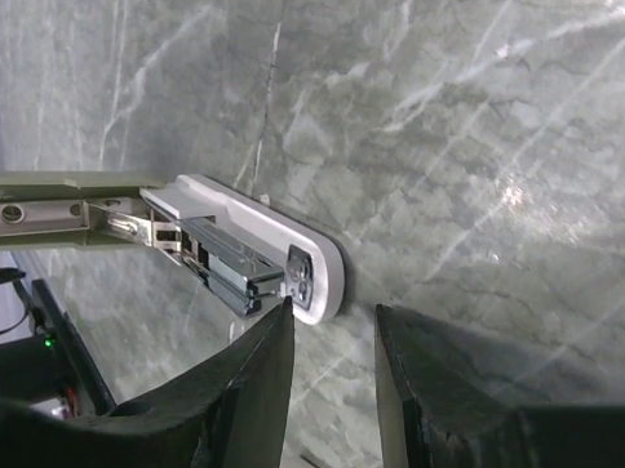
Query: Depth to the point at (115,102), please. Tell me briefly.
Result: About 30.0 centimeters from the camera.
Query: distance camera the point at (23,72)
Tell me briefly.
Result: Looks like 46.5 centimeters.
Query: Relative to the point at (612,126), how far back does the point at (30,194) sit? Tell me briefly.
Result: Something like 10.7 centimeters.
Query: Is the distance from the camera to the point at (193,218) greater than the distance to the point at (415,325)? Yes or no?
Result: yes
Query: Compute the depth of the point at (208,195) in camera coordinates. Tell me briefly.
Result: Estimated at 20.4 centimeters.
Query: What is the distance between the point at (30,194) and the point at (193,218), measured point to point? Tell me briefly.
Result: Roughly 6.6 centimeters in a straight line.
